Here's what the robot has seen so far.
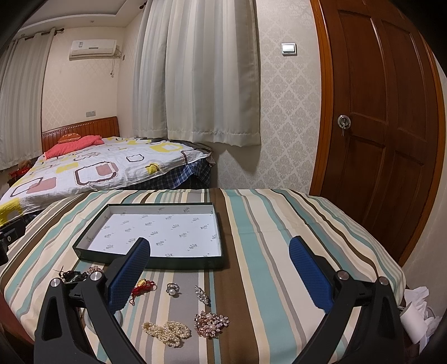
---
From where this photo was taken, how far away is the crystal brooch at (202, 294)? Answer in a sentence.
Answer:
From the look of it, the crystal brooch at (202, 294) is 0.238 meters from the camera.
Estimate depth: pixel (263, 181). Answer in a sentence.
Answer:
Seen from the camera, pixel (263, 181) lies at a depth of 1.036 meters.
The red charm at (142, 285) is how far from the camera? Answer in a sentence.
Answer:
The red charm at (142, 285) has a depth from the camera of 0.239 meters.
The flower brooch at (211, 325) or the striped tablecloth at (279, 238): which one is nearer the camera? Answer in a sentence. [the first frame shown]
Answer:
Measured from the camera, the closer of the flower brooch at (211, 325) and the striped tablecloth at (279, 238) is the flower brooch.
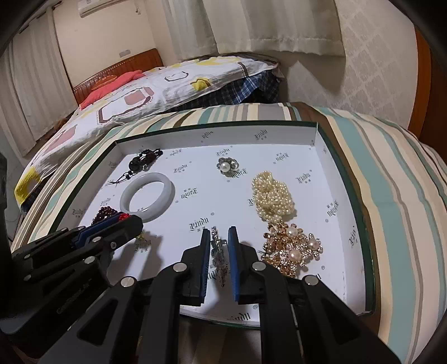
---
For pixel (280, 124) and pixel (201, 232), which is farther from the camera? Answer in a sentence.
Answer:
Of pixel (280, 124) and pixel (201, 232), the more distant from the viewpoint is pixel (280, 124).
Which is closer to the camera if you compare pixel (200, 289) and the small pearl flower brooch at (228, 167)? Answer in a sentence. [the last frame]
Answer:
Weighing pixel (200, 289) against the small pearl flower brooch at (228, 167) for camera distance, the nearer is pixel (200, 289).
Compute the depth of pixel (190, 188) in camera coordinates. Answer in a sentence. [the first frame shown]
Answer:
Measured from the camera, pixel (190, 188) is 1.104 meters away.
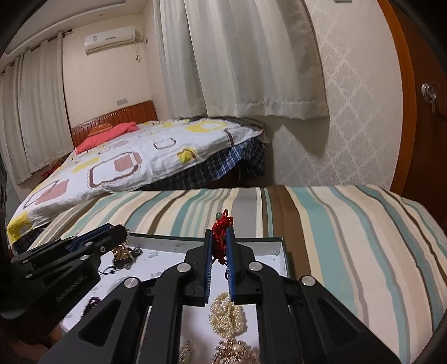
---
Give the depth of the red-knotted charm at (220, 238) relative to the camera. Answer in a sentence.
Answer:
The red-knotted charm at (220, 238) appears at a camera distance of 0.117 meters.
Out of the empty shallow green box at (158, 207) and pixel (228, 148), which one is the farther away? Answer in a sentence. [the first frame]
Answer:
Of the empty shallow green box at (158, 207) and pixel (228, 148), the one farther from the camera is pixel (228, 148).
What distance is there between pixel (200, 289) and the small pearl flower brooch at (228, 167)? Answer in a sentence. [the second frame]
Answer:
The distance separating pixel (200, 289) and the small pearl flower brooch at (228, 167) is roughly 0.136 meters.
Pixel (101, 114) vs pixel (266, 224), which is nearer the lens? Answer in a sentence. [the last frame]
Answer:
Of pixel (101, 114) and pixel (266, 224), the one in front from the camera's view is pixel (266, 224).
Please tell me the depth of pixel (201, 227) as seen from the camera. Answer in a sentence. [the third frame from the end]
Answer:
Pixel (201, 227) lies at roughly 0.423 meters from the camera.
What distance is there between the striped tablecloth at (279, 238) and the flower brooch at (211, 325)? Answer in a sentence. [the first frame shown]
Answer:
distance from the striped tablecloth at (279, 238) to the flower brooch at (211, 325) is roughly 0.261 meters
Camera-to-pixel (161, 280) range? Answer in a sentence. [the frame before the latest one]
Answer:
The depth at pixel (161, 280) is 0.067 meters.
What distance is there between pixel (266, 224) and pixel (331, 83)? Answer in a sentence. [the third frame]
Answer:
The distance from pixel (266, 224) to pixel (331, 83) is 0.649 meters.
